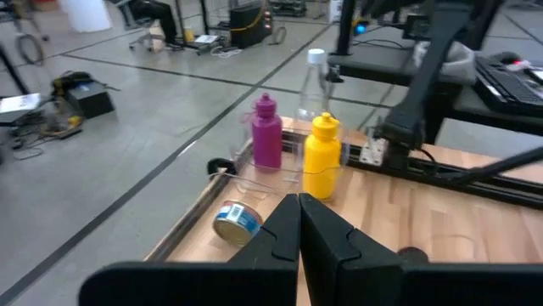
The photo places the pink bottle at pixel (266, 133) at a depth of 62 cm.
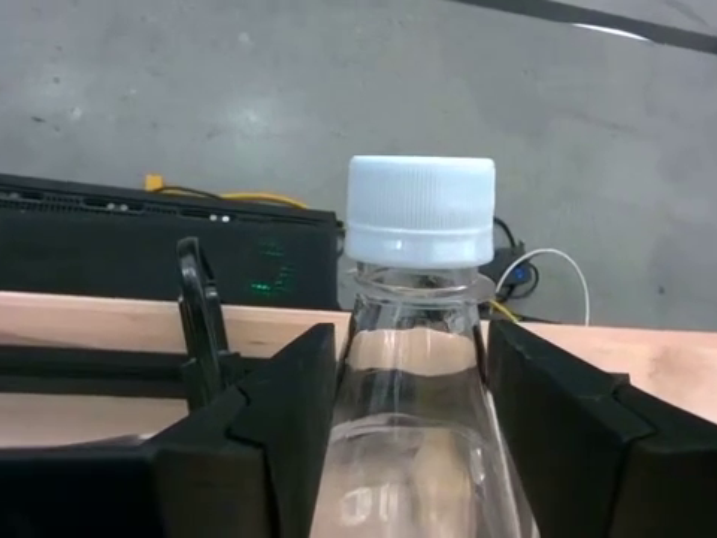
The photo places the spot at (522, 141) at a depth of 133 cm.
